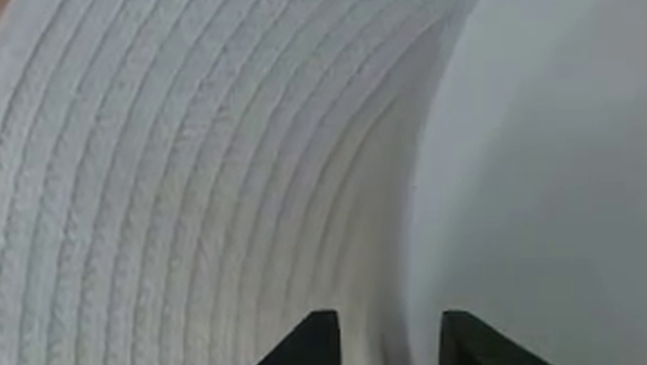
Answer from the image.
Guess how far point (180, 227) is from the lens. 16.1 cm
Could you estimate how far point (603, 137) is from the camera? 15.9 cm
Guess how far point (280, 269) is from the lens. 16.6 cm
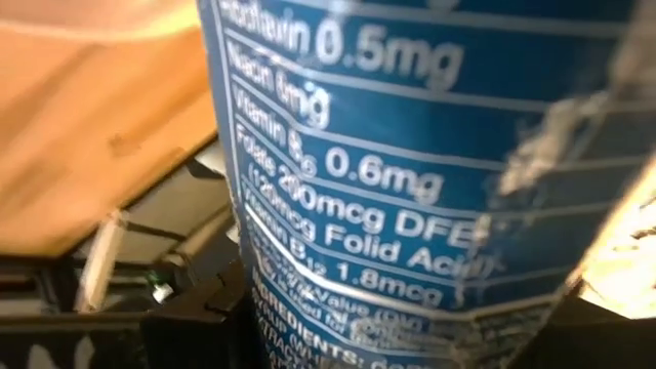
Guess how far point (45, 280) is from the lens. 44.2 cm
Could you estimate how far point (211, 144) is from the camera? 47.3 cm
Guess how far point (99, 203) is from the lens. 43.2 cm
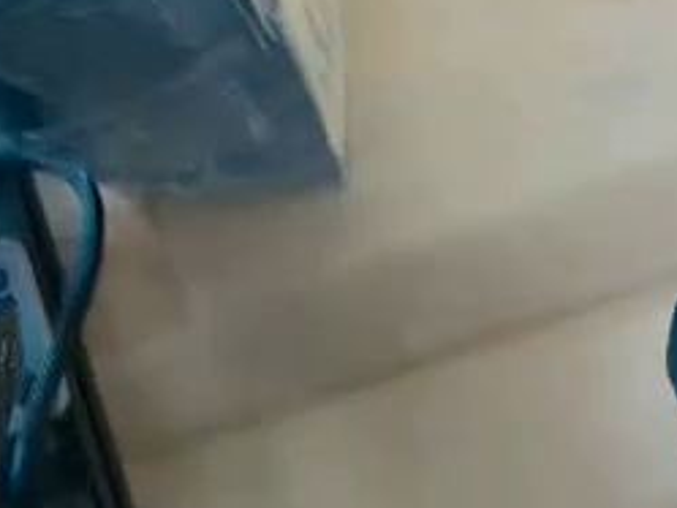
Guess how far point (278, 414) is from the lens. 25.6 cm
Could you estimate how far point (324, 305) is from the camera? 25.6 cm
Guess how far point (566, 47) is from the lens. 25.3 cm
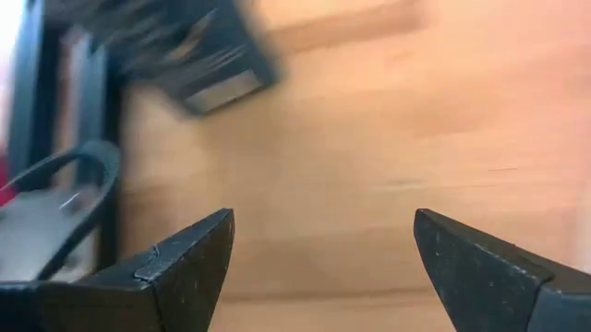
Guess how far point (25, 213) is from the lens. 15.3 cm
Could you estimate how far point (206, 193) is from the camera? 17.9 cm
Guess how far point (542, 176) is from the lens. 14.3 cm
